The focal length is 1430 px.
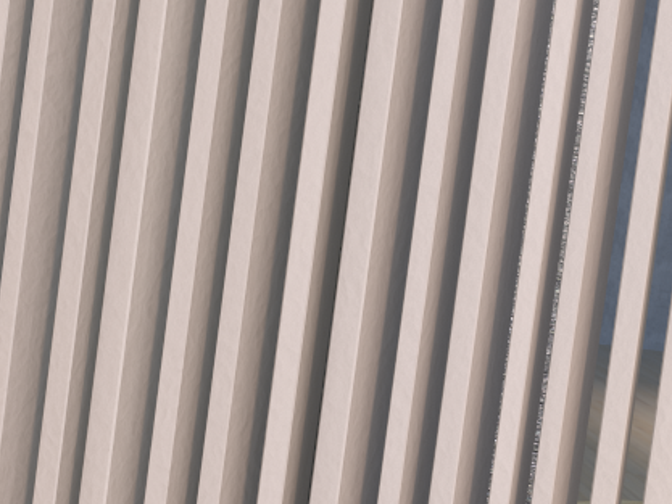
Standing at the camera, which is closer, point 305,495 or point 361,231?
point 361,231

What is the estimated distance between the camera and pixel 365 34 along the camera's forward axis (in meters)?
0.77

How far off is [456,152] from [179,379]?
19cm

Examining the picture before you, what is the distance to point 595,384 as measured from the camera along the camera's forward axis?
25.3 feet

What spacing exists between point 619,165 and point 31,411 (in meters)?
0.34

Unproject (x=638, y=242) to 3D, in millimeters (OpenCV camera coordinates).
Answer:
(159, -5, 745)

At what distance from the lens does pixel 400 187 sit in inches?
29.7

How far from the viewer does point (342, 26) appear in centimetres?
72

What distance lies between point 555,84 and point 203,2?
19cm

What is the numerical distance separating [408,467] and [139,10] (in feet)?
0.90

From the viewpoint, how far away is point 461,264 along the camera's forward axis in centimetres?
74

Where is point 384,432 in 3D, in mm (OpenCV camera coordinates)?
(27, 99, 784)

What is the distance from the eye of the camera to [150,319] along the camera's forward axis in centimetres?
74

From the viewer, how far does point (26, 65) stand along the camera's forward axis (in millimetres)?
727

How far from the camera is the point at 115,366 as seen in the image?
72cm

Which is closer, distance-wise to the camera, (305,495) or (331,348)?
(331,348)

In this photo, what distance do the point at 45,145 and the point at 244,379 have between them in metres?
0.16

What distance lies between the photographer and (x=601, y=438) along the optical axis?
0.75 m

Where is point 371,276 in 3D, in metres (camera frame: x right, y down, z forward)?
(0.02, 0.01, 0.74)

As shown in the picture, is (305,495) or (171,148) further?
(305,495)

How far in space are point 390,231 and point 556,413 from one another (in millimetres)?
129
